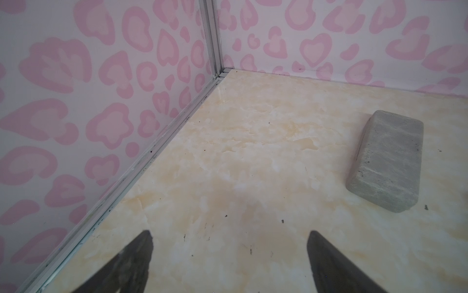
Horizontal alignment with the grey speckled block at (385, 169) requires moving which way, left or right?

right

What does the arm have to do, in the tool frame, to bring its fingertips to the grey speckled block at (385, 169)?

21.8 cm to the right; 3.8 cm down; 12.2 cm forward

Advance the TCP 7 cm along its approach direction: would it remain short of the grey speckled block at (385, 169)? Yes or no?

yes

